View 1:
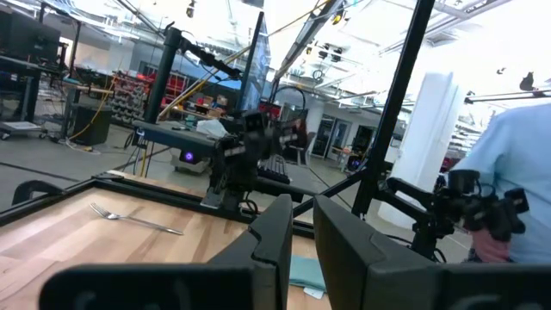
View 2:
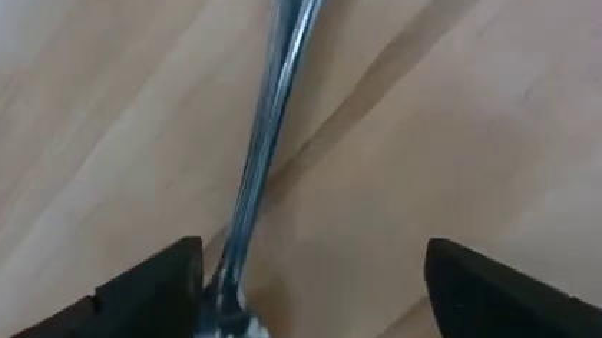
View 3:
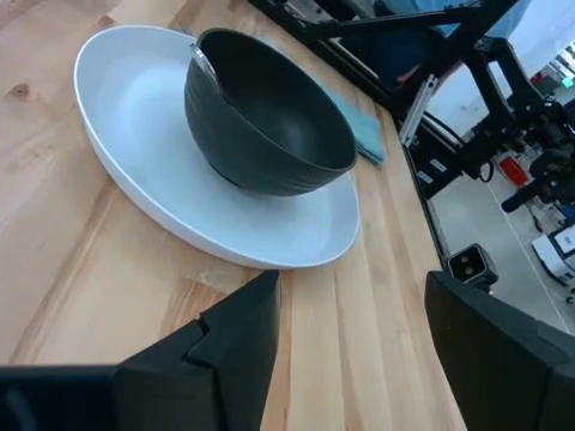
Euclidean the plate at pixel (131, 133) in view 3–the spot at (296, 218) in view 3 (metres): 0.13
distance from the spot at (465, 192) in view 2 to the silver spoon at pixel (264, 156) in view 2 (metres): 0.05
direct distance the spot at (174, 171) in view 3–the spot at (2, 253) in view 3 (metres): 0.10
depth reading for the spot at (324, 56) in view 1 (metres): 4.70
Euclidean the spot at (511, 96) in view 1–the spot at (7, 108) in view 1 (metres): 6.36
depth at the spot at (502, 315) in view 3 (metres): 0.07
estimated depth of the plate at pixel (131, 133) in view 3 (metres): 0.25
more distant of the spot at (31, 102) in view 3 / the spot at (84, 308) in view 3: spot at (31, 102) in view 3
